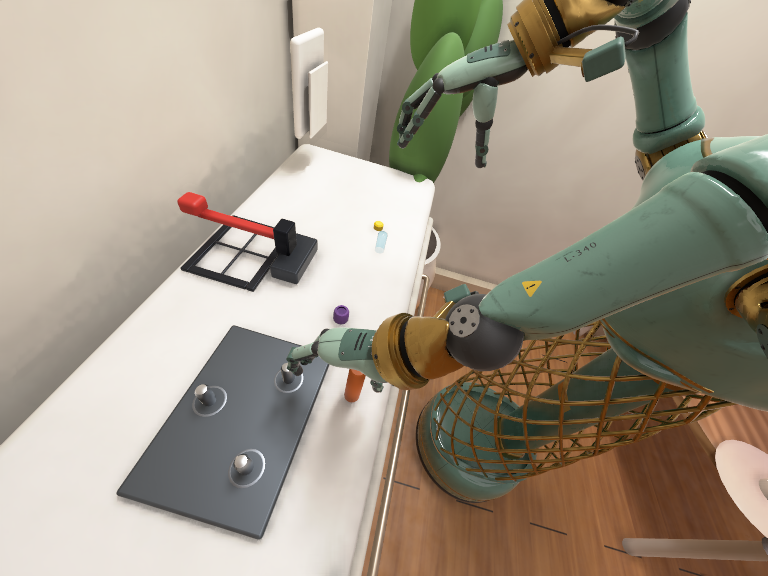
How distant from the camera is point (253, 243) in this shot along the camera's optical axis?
0.575 m

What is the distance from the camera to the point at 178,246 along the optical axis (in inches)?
25.37

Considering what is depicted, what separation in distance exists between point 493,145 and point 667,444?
157.6 cm

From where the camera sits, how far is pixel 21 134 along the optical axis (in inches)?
13.69

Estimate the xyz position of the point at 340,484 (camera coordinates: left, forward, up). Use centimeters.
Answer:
(5.2, 35.4, -23.4)

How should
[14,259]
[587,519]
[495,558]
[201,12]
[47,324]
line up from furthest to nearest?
1. [587,519]
2. [495,558]
3. [201,12]
4. [47,324]
5. [14,259]

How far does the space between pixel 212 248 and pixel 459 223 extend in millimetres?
1162

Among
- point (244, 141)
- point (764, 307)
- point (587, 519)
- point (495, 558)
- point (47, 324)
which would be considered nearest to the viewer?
point (764, 307)

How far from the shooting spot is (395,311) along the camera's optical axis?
20.98 inches

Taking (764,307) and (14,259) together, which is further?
(14,259)

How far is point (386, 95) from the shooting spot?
1126mm

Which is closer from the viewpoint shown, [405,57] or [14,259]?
[14,259]

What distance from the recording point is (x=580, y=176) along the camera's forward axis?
117.8 centimetres

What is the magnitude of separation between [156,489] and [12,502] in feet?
0.431

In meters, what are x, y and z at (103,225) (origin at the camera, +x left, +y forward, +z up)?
(0.445, 0.472, 0.099)

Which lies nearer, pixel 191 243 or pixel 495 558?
pixel 191 243

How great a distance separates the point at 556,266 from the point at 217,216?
525 mm

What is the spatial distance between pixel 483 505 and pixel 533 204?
1220 millimetres

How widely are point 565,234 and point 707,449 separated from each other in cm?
88.3

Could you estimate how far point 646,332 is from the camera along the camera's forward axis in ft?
1.427

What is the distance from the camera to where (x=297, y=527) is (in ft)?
1.059

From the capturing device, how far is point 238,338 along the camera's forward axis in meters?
0.437

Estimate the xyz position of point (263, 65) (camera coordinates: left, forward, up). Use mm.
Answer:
(303, 750, 560)
